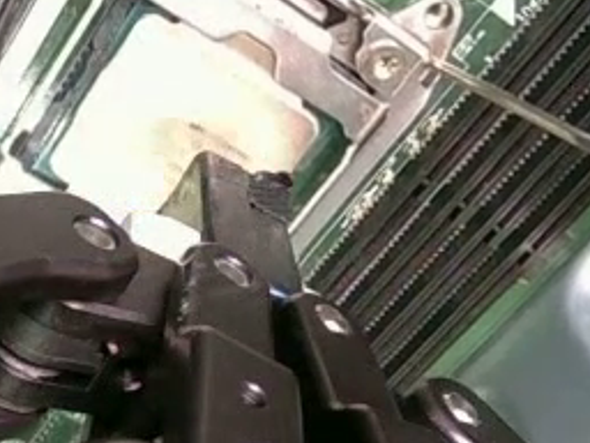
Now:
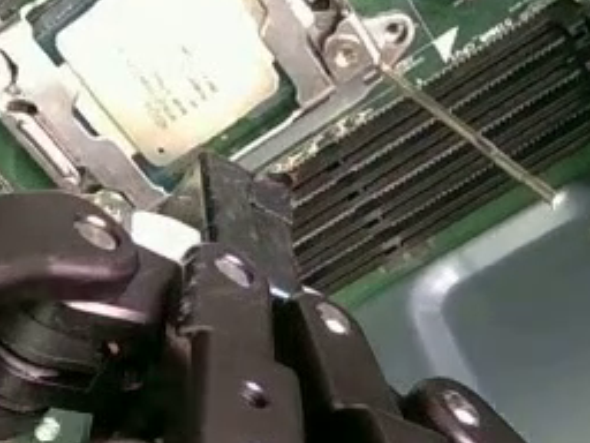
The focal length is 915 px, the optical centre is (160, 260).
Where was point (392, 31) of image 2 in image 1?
[434, 14]
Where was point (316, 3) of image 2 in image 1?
[329, 19]
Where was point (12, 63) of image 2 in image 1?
hidden
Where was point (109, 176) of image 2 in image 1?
hidden
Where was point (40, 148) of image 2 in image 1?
hidden
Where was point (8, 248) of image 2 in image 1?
on the gripper
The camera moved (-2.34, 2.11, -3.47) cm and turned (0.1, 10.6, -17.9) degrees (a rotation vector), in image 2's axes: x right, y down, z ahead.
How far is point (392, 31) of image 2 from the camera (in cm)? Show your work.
Match in image 1: (434, 14)
Lens distortion: small
Corrected for the turn = (434, 14) rotated by (-0.1, -10.6, 17.9) degrees = (318, 93)
Disparity in x = 318 - 392 = -74 px
Pixels from centre = 318 - 160 = 158 px
Depth = (focal length * move right - pixels from centre * move ahead) / disparity = (915 * (-2.34) - 158 * (-3.47)) / (-74) = (-2141.1 - (-548.26)) / (-74) = -1592.84 / (-74) = 21.5 cm
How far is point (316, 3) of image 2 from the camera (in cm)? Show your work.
Match in image 1: (329, 19)
Lens distortion: small
Corrected for the turn = (329, 19) rotated by (-0.1, -10.6, 17.9) degrees = (224, 63)
Disparity in x = 224 - 316 = -92 px
Pixels from centre = 224 - 160 = 64 px
Depth = (focal length * move right - pixels from centre * move ahead) / disparity = (915 * (-2.34) - 64 * (-3.47)) / (-92) = (-2141.1 - (-222.08)) / (-92) = -1919.02 / (-92) = 20.9 cm
